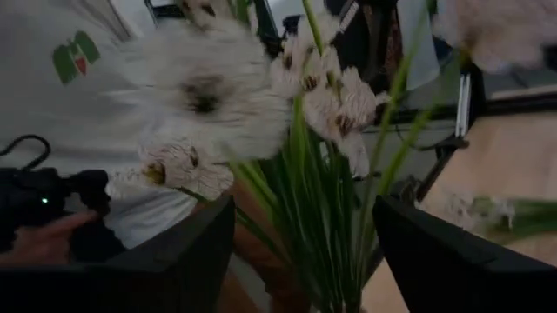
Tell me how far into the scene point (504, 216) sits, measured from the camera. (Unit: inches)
About 14.0 inches.
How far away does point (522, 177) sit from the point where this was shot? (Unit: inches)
About 17.3 inches.
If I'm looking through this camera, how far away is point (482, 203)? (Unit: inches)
About 14.8 inches.
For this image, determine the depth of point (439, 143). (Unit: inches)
About 25.0 inches.
